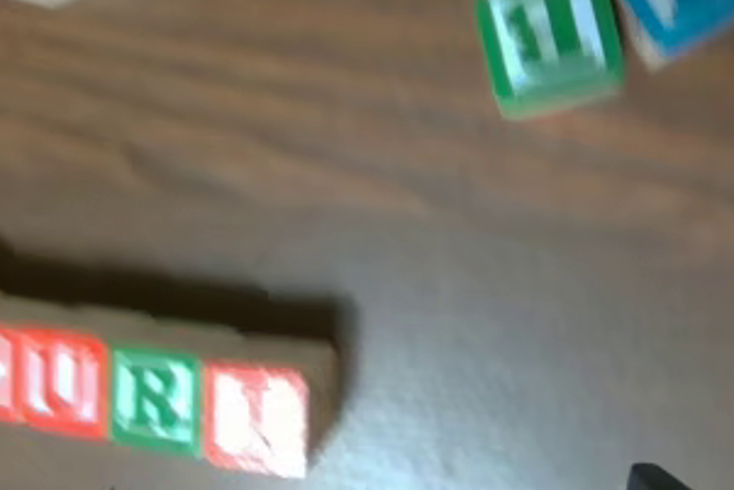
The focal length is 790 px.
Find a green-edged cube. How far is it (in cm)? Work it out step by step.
Location: (547, 13)
Edges: (487, 51), (612, 19)
Size in the image = sqrt((612 - 487)^2 + (51 - 19)^2) = 129 px
True size: about 2.9 cm
Depth = focal length * true size / size in the image = 790 * 2.9 / 129 = 17.8 cm
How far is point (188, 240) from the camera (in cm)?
24.9
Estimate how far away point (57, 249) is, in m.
0.26
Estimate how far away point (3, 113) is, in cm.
26.0
